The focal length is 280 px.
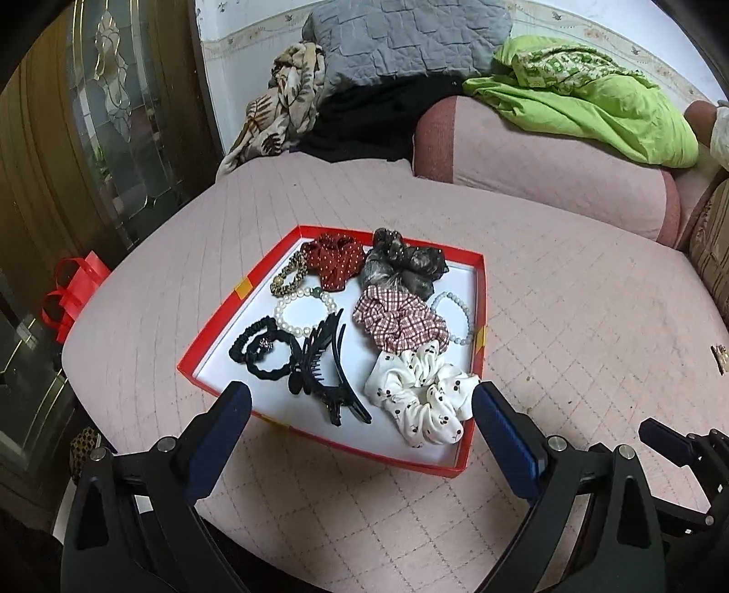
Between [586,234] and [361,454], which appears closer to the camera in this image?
[361,454]

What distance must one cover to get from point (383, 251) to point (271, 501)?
0.268 metres

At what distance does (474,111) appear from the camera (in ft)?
1.671

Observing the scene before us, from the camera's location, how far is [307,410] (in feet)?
0.728

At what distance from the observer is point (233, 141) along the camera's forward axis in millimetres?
995

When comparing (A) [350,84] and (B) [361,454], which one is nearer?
(B) [361,454]

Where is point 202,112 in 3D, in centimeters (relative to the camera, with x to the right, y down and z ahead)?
(-65.4, -78.6, 80.7)

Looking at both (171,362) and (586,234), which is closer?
(171,362)

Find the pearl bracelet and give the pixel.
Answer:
[300,315]

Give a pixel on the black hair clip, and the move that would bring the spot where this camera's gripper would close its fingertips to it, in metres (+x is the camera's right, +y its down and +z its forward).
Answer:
(328, 360), offset (-0.032, 0.016, 0.126)

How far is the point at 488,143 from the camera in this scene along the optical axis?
511mm

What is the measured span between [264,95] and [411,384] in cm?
88.6

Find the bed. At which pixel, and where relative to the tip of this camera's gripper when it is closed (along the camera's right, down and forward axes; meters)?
(568, 282), offset (0.300, -0.068, 0.196)

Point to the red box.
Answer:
(480,291)

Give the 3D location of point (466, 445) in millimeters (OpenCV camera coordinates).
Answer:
(75, 101, 174)

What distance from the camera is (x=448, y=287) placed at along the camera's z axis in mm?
323

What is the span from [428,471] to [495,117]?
2.263 ft

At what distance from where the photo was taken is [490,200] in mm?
502

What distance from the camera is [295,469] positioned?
19.0 cm

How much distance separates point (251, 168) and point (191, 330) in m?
0.593

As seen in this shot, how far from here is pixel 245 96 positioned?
860mm
